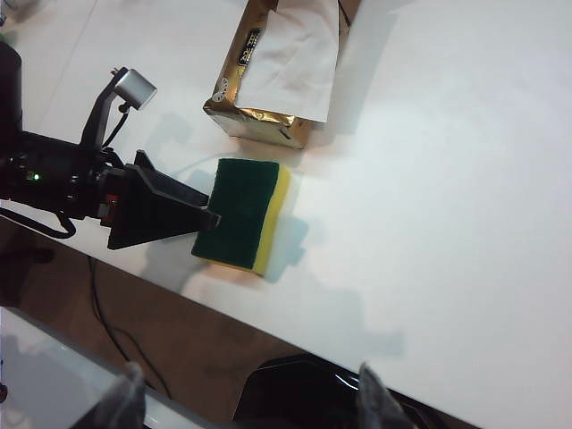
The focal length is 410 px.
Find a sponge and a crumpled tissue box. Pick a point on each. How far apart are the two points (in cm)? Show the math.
Sponge: pixel (240, 214), depth ≈ 38.1 cm
Crumpled tissue box: pixel (276, 76), depth ≈ 37.1 cm
Difference in the image plane ≈ 13.1 cm
Depth difference = 38.1 - 37.1 = 1.0 cm
Total distance = √(difference in the image plane² + depth difference²) = √(13.1² + 1.0²) = 13.1 cm
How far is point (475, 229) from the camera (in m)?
0.32
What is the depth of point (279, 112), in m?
0.36
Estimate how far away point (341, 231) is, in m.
0.36
